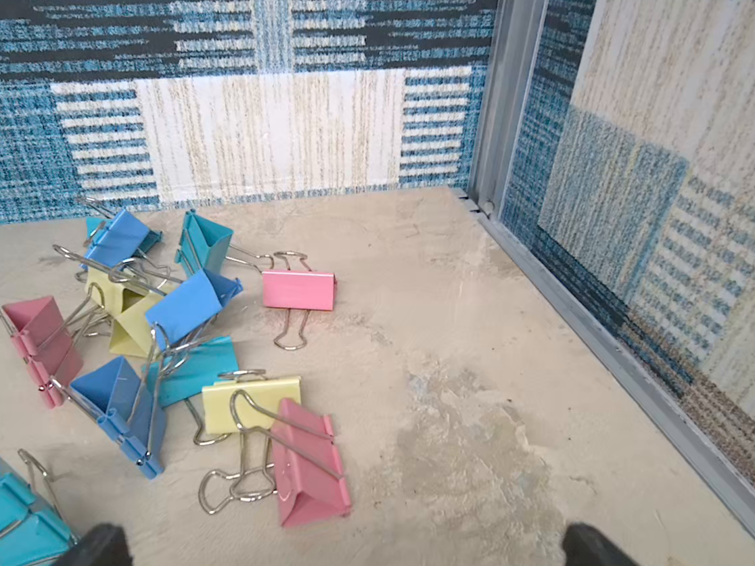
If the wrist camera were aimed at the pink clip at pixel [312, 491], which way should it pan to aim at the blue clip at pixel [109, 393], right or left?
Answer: Left
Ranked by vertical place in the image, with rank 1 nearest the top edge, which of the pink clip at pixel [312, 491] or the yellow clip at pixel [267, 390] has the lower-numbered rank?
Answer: The yellow clip
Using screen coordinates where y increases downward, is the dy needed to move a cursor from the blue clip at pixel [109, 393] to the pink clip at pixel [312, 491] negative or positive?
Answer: Positive
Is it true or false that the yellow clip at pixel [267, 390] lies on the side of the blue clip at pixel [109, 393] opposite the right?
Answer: False
